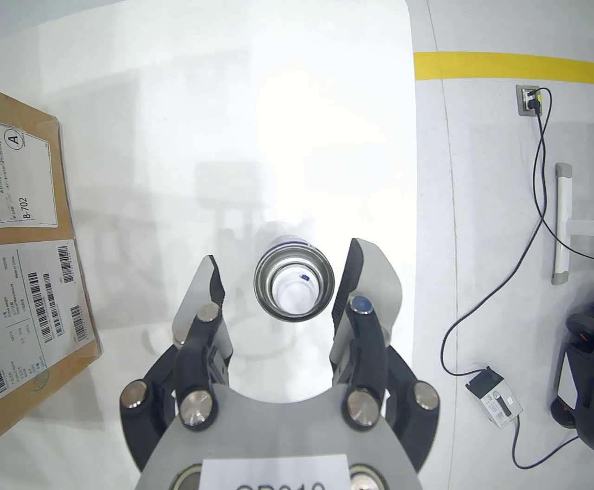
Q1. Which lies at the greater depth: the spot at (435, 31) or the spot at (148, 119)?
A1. The spot at (435, 31)

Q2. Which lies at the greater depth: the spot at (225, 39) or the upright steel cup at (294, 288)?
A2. The spot at (225, 39)

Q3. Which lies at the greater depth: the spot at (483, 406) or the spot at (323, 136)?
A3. The spot at (483, 406)

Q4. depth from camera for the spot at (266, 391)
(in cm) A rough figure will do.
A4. 23 cm

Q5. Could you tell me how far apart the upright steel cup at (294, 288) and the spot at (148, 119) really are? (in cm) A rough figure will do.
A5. 20 cm

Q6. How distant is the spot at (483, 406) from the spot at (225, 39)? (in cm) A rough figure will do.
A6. 142 cm

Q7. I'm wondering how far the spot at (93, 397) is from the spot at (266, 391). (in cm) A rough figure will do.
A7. 18 cm

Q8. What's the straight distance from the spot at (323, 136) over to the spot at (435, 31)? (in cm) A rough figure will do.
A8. 103 cm

